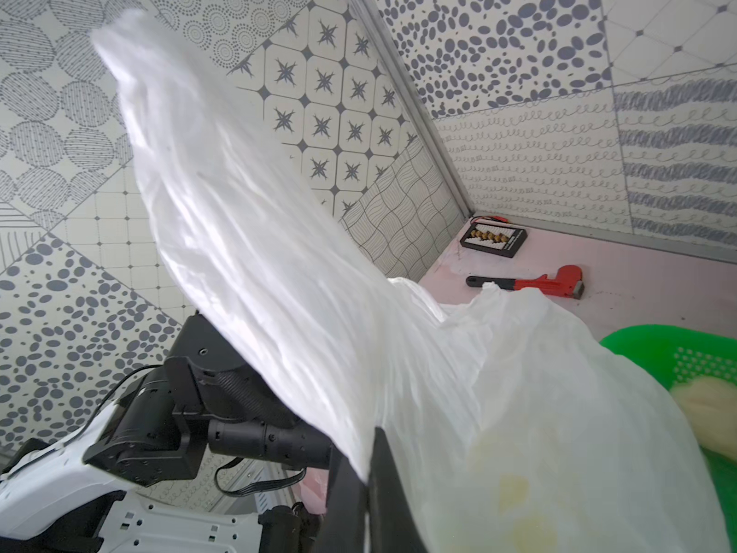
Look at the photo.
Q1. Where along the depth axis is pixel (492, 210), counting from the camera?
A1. 0.835 metres

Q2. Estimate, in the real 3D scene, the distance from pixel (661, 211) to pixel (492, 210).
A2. 0.361 metres

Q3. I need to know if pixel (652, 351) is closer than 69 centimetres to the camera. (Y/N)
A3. Y

